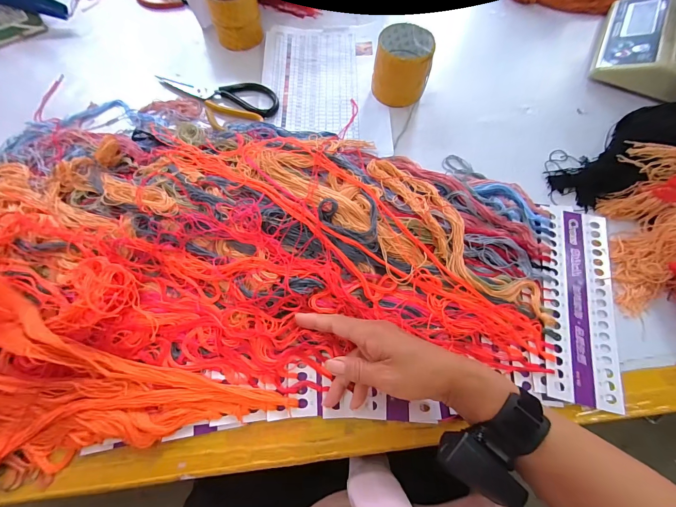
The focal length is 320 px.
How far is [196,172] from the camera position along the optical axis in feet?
1.397

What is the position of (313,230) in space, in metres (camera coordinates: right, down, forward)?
(-0.029, -0.028, 0.386)

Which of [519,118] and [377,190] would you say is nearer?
[377,190]

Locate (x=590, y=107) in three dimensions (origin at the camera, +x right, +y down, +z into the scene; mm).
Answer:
(412, -238, 517)

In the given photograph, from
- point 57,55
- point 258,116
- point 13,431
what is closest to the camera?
point 13,431

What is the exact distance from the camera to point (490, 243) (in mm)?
399

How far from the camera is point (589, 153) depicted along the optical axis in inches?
18.72

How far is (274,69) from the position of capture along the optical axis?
54.7cm

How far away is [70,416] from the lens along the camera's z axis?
1.073ft

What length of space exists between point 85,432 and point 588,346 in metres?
0.553

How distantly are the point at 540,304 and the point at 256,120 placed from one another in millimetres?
463

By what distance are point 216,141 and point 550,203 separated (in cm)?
47.8

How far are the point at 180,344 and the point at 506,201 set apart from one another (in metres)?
0.449

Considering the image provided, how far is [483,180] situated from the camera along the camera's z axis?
0.442 metres

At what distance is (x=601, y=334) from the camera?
0.372m

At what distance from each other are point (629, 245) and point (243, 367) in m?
0.504

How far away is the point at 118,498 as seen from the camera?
0.875m

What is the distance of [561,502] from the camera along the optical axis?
0.261m

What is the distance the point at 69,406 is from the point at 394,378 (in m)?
0.334

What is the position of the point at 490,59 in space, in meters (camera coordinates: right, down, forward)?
(0.278, -0.352, 0.577)

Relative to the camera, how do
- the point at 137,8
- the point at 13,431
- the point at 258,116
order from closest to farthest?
the point at 13,431 → the point at 258,116 → the point at 137,8

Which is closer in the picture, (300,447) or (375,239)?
(300,447)
